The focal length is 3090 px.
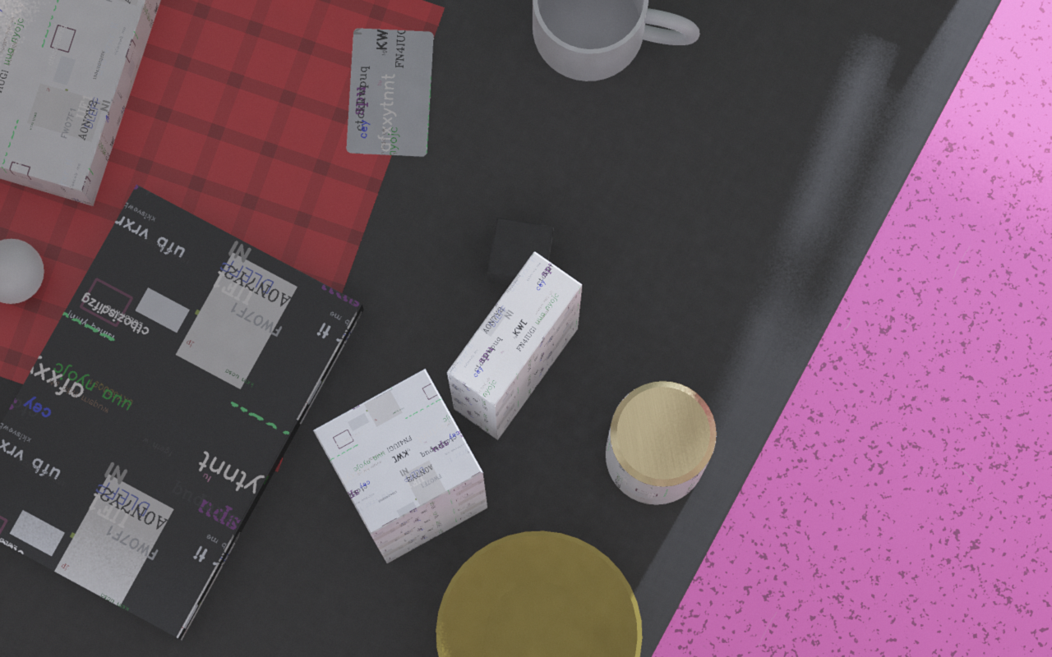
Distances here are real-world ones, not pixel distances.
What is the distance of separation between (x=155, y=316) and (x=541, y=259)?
294mm

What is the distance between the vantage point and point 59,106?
2.026m

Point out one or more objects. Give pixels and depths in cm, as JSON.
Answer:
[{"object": "book", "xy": [163, 409], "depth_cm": 202.2}, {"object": "can", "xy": [660, 442], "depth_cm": 192.1}]

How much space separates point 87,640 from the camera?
79.67 inches

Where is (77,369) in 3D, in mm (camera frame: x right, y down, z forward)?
(-294, 27, 2027)

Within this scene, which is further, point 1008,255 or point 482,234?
point 1008,255

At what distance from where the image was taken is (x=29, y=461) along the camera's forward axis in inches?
79.42

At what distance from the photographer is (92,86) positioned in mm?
2028

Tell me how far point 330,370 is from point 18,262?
21.6 cm

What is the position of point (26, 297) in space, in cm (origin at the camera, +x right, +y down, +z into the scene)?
(-32.8, -2.0, 203.4)

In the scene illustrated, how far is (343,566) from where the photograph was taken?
6.663 feet

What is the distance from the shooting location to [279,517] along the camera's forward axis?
80.15 inches

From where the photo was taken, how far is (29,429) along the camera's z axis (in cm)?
202.0

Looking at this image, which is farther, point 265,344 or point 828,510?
point 828,510

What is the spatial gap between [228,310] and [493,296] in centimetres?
17.6

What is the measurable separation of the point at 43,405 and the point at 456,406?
270 mm

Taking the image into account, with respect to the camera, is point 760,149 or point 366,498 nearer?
point 366,498

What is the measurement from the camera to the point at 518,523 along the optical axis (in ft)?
6.677
